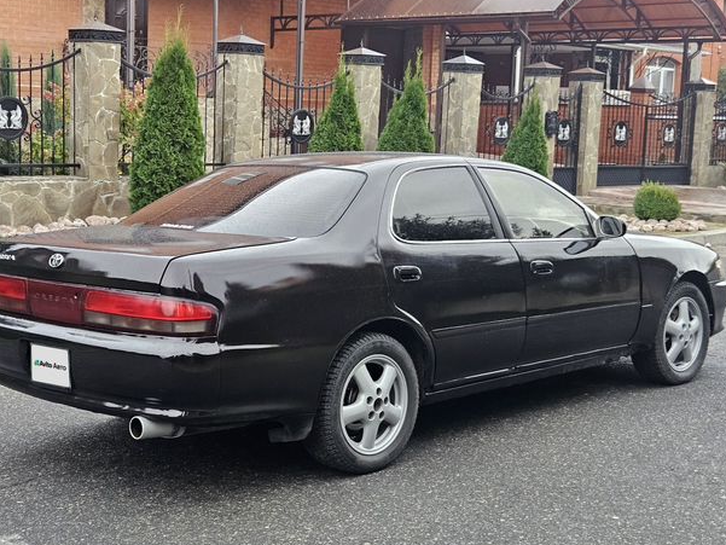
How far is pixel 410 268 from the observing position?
219 inches

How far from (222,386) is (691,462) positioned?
8.04ft

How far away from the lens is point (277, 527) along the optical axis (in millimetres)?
4611

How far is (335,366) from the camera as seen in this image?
5.16 meters

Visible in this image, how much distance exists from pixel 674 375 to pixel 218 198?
129 inches

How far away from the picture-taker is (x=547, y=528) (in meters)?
4.67

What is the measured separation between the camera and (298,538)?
4.49 m

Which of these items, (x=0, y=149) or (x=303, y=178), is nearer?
(x=303, y=178)

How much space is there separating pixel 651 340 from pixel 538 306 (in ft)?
4.13

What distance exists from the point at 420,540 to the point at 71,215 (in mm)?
9910

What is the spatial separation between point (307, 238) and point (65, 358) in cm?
122

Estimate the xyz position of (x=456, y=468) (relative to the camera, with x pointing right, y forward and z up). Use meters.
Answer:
(0.45, 5.50, -0.95)

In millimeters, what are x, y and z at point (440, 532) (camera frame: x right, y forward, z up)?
(313, 4588, -1052)

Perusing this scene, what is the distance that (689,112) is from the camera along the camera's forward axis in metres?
25.5

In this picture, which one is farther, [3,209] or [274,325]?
[3,209]

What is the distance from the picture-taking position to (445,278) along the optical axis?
572 centimetres

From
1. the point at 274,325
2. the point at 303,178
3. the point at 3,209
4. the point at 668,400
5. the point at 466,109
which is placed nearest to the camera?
the point at 274,325

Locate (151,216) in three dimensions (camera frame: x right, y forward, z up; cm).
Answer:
(-112, 598, 29)

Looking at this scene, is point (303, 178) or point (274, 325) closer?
point (274, 325)

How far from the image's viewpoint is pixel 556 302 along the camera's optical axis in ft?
20.9

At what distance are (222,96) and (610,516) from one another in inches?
450

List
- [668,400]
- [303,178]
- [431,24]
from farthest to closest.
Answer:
[431,24], [668,400], [303,178]

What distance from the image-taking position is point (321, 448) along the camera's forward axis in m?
5.16
